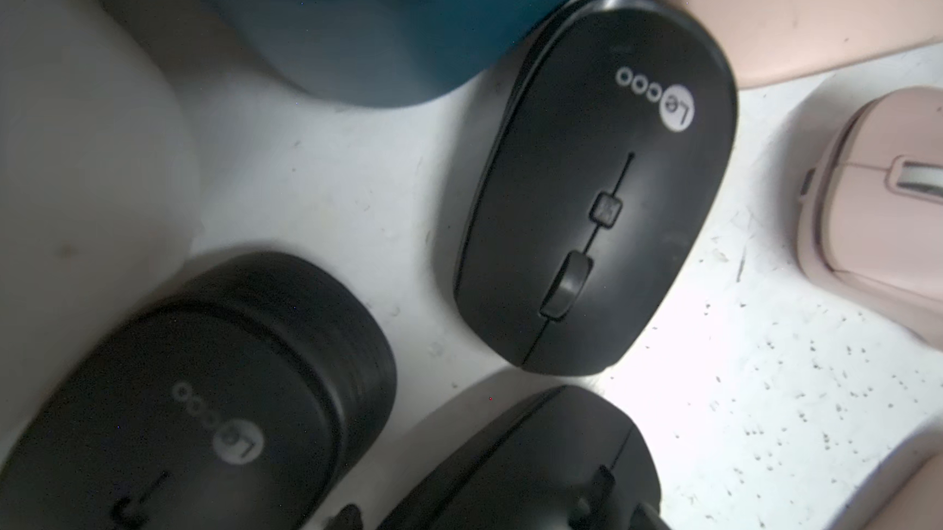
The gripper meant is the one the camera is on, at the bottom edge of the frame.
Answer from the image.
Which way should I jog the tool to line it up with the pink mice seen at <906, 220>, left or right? Right
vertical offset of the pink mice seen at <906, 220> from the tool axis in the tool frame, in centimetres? Up by 6 centimeters
